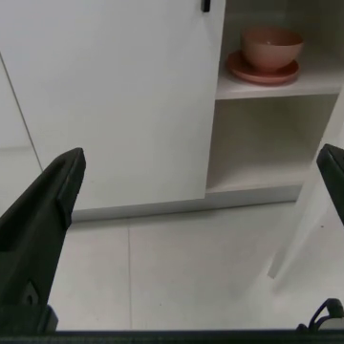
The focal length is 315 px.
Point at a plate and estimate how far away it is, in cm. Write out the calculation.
Location: (258, 75)
Opposite edges: (225, 64), (297, 76)
Span in pixels = √((297 - 225)² + (76 - 64)²) = 73 px
Real span ≈ 16.9 cm
Distance from the camera = focal length · real span / span in pixels = 315 · 16.9 / 73 = 72.9 cm
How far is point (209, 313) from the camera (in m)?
0.731
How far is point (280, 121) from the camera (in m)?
1.061
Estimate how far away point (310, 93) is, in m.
0.711
